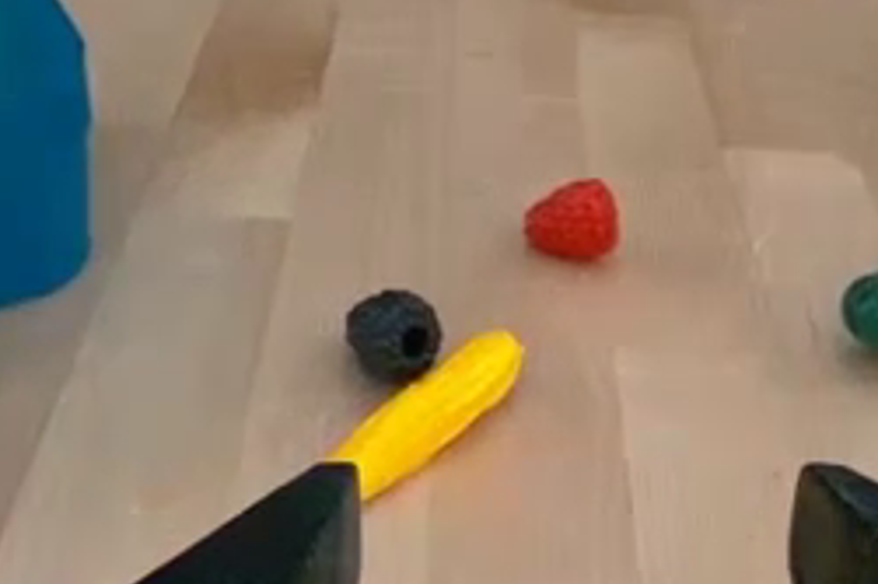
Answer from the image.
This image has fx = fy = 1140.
**Question:** If the strawberry at (578, 215) were picked up and set down at the dark berry at (390, 319), which way would it have moved across the image: left or right?
**Answer:** Left.

**Question:** quick one: in the image, would the strawberry at (578, 215) go down or up to get to the dark berry at (390, 319)?
**Answer:** Down.

**Question:** Does the dark berry at (390, 319) span less than 0.4 inches in width?
**Answer:** No.

